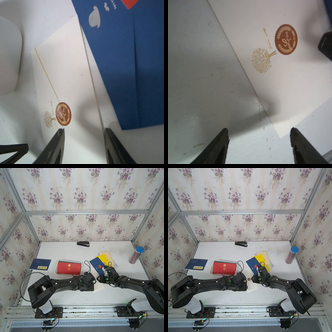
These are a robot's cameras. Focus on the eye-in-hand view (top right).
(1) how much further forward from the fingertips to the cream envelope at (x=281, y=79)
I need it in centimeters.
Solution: Roughly 3.7 cm
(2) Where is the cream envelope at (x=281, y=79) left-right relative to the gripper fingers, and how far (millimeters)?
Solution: 23 mm to the right
